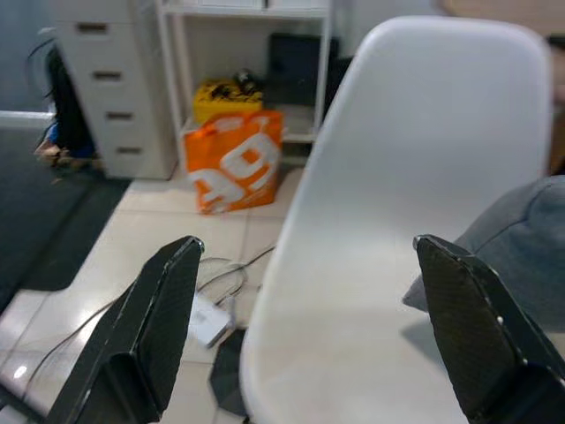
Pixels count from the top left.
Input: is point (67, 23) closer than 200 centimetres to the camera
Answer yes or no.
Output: Yes.
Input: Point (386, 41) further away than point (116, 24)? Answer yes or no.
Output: No.
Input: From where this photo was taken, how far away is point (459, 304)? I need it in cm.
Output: The camera is 8.4 centimetres from point (459, 304).
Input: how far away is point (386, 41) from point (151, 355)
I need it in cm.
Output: Just about 55.9 centimetres.
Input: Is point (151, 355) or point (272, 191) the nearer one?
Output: Going with point (151, 355).
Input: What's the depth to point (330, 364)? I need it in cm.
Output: I'd estimate 52.0 centimetres.
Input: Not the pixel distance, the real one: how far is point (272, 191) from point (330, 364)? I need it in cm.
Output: I'd say 84.1 centimetres.
